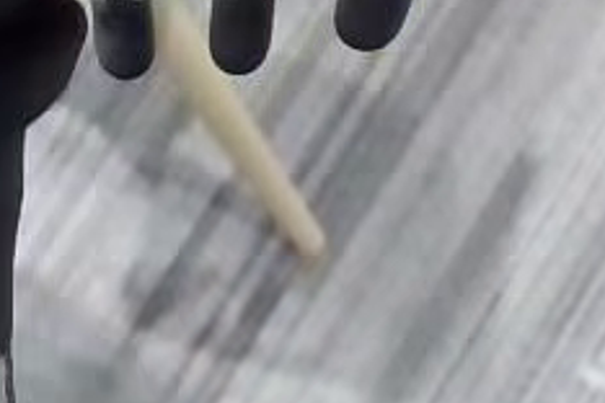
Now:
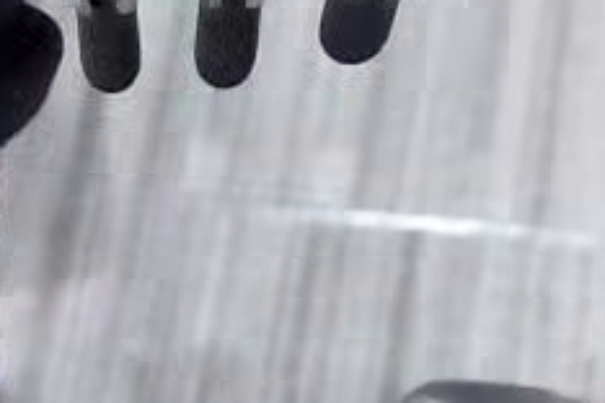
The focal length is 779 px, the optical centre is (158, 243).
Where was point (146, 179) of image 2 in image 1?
[562, 330]
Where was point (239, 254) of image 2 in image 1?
out of view
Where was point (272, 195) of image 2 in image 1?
out of view
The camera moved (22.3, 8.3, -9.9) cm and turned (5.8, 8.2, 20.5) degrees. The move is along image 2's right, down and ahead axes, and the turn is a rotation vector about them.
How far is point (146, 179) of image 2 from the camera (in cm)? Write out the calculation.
In image 1: (562, 330)
Lens distortion: small
With the camera's turn undone = (562, 330) rotated by (-5.8, -8.2, -20.5) degrees = (452, 280)
Parallax in x = 452 − 146 = 306 px
Pixels from centre = 452 − 158 = 294 px
Depth = (focal length × move right − pixels from centre × move ahead) / parallax = (779 × 22.3 − 294 × (-9.9)) / 306 = (17371.7 − (-2910.6)) / 306 = 20282.3 / 306 = 66.3 cm
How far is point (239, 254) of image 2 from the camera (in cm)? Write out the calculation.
In image 1: out of view, so can't triangulate
Estimated depth ≈ 61.9 cm
